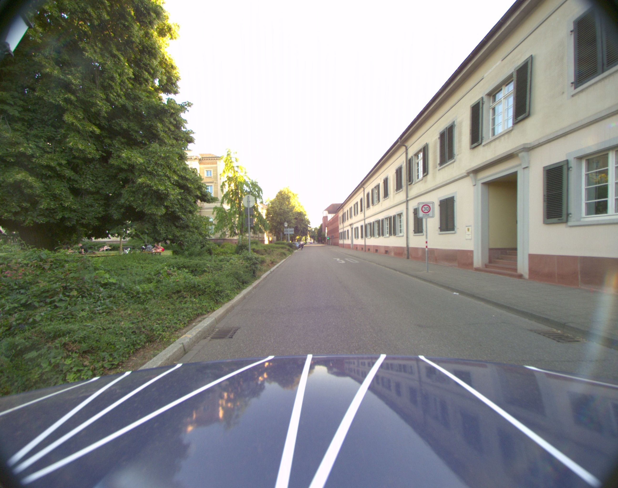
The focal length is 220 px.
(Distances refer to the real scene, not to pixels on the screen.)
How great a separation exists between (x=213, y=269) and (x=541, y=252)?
10219mm

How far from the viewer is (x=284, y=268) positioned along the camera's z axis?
13172mm

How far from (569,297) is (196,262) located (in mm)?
11381

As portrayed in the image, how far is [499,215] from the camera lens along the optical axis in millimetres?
8480

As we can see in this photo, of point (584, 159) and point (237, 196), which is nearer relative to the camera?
point (584, 159)

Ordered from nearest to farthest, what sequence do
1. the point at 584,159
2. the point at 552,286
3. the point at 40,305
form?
the point at 40,305, the point at 584,159, the point at 552,286

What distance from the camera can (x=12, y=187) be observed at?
5944mm

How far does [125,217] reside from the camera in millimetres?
9513

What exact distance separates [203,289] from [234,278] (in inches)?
69.3

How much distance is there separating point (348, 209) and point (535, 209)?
31860 mm

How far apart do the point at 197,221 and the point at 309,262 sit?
8586 mm

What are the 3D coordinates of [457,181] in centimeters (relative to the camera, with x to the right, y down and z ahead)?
(659, -290, 974)

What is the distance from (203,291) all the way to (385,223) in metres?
17.5

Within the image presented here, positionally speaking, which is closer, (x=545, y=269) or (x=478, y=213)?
(x=545, y=269)

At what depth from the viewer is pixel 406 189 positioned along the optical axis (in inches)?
593

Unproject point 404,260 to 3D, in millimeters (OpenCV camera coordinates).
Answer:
(6622, 967, 15248)

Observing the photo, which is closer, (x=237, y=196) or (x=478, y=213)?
(x=478, y=213)

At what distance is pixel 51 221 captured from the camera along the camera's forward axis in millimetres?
6730

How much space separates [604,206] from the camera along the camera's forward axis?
208 inches

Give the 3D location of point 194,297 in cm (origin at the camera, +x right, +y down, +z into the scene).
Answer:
(-259, 115, 487)

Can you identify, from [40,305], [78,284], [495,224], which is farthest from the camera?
[495,224]

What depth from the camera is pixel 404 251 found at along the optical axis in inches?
614

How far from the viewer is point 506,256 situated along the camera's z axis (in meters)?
8.50
